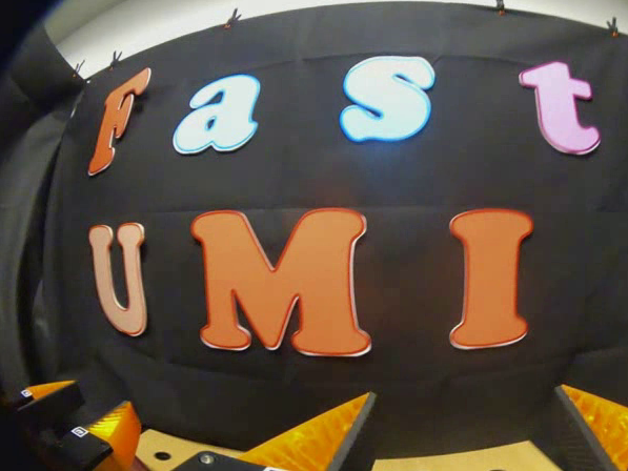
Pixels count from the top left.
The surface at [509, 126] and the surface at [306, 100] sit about 43.6 centimetres from each other.
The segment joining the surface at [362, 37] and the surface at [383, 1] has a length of 18.6 centimetres.
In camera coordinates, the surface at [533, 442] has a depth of 56.2 centimetres.
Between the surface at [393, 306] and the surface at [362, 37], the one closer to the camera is the surface at [393, 306].
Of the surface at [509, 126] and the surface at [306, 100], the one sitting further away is the surface at [306, 100].
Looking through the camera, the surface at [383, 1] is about 71.5 centimetres away.
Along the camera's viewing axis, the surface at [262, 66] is 74.8 centimetres out.
